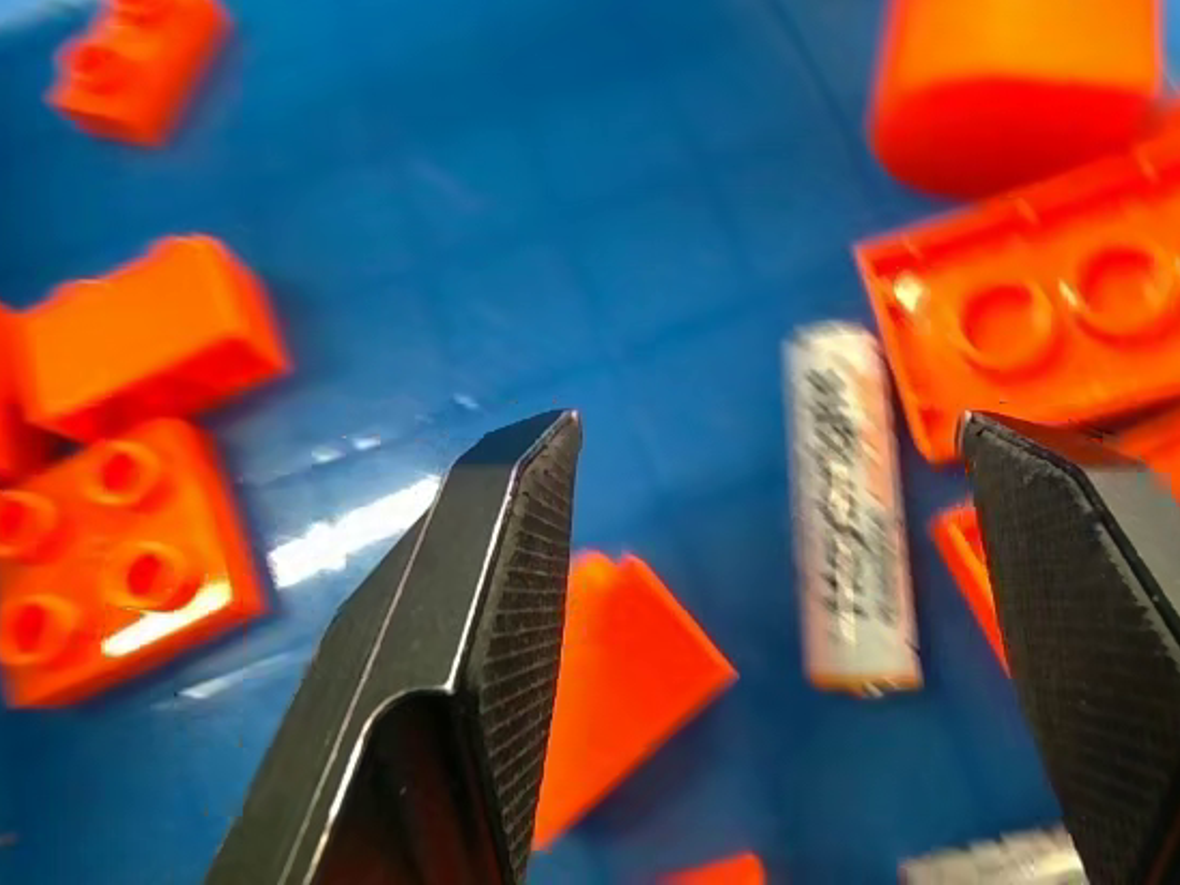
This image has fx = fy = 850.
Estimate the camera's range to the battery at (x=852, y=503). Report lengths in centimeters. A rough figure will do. The battery at (x=852, y=503) is at a depth of 12 centimeters.
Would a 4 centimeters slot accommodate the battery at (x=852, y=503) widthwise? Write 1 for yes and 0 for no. 1
